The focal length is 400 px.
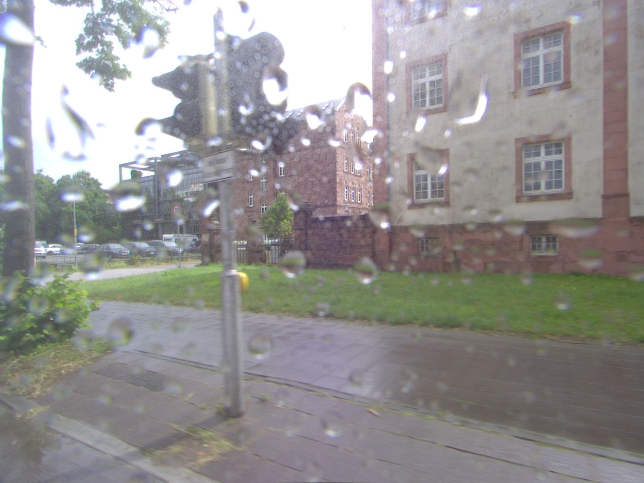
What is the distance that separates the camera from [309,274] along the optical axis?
13002 millimetres

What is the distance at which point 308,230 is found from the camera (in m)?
17.4

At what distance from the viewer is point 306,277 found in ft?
39.0

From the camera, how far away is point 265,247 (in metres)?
19.4

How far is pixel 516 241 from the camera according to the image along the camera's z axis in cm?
1310

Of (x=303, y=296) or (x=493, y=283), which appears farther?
(x=493, y=283)

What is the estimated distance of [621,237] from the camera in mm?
11639

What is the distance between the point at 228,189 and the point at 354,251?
167 feet

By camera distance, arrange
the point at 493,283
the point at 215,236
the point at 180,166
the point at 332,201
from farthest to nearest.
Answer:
the point at 332,201 > the point at 215,236 > the point at 493,283 > the point at 180,166

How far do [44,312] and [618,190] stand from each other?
14.2 meters

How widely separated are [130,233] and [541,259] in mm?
80160

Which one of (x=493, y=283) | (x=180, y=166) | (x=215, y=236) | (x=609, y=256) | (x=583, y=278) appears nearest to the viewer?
(x=180, y=166)

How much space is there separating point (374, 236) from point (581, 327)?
1075cm

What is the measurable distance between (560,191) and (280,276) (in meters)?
9.32

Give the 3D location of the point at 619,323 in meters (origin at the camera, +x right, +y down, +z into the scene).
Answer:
(4.06, 1.08, 5.36)

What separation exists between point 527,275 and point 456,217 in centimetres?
356

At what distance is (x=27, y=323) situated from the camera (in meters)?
4.90

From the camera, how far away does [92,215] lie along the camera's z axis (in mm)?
70598

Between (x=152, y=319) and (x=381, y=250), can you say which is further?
(x=381, y=250)

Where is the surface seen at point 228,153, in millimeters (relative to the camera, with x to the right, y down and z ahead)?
(-771, -694, 3257)

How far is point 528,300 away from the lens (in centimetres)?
703

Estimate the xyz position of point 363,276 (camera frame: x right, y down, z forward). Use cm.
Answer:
(128, 103, 1223)

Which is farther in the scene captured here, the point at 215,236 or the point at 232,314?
the point at 215,236
